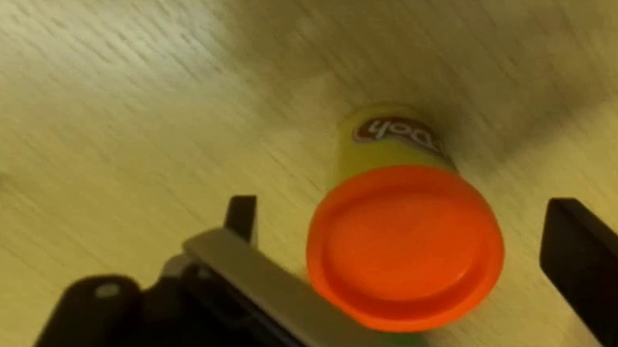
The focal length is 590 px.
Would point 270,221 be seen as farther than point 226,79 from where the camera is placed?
Yes

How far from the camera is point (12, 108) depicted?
196mm

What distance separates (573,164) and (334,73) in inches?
3.38

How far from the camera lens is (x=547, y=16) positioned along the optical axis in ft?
0.560

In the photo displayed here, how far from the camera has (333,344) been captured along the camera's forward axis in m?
0.087

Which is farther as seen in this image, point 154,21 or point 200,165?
point 200,165

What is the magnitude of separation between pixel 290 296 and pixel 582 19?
127 mm

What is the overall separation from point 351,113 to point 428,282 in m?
0.060

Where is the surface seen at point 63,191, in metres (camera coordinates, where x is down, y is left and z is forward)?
(0.007, 0.090, 0.214)

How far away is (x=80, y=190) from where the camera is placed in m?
0.214

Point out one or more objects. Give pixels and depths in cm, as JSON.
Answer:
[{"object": "orange lid", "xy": [406, 248], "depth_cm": 15.5}]

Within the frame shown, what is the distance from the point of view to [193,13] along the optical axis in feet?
0.573

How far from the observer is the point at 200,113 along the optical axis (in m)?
0.194

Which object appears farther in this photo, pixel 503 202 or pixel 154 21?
pixel 503 202

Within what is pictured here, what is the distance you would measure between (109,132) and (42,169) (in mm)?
31

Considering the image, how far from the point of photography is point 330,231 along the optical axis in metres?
0.153

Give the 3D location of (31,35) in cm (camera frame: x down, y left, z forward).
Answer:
(-4.3, 8.7, 18.1)

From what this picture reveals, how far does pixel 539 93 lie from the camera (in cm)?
18.4
